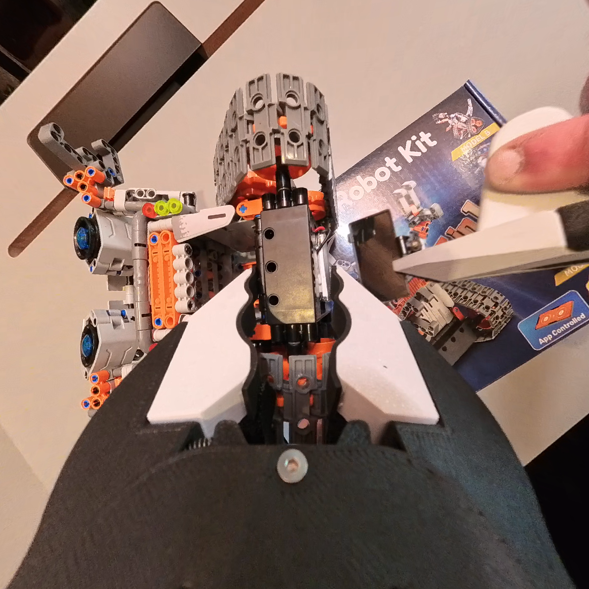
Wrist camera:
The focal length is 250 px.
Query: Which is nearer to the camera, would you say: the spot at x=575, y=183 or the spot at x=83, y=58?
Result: It looks like the spot at x=575, y=183 is nearer.
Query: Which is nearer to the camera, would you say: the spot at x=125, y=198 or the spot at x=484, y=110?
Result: It looks like the spot at x=125, y=198 is nearer.
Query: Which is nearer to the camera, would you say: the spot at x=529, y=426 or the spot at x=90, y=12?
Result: It looks like the spot at x=529, y=426 is nearer.
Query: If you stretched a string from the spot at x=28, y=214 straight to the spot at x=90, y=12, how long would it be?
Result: Best guess: 284 mm.
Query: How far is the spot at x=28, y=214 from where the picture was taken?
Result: I'd estimate 330 mm.
